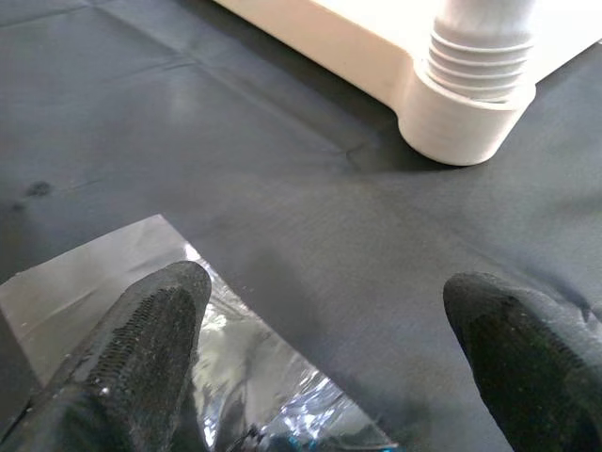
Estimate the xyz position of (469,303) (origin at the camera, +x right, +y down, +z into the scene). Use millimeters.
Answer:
(38, 18, 87)

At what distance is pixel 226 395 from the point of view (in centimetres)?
11.1

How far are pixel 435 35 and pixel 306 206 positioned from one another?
0.296 ft

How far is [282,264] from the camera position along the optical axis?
154 mm

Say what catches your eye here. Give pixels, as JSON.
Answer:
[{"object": "crinkled clear plastic wrapper", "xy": [234, 367]}]

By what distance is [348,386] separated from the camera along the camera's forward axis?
0.398ft

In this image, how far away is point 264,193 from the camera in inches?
7.06

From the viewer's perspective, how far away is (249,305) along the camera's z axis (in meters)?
0.14

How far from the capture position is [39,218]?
0.510 ft

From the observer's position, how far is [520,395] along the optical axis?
0.07 m

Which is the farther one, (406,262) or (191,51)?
(191,51)

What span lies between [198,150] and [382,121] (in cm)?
10.7

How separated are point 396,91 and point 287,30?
0.10m

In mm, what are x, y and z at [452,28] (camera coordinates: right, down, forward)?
(59, -78, 151)

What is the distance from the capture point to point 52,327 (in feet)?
0.40

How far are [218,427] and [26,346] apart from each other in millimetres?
65

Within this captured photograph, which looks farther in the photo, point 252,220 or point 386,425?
point 252,220

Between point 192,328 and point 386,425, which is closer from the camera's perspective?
point 192,328
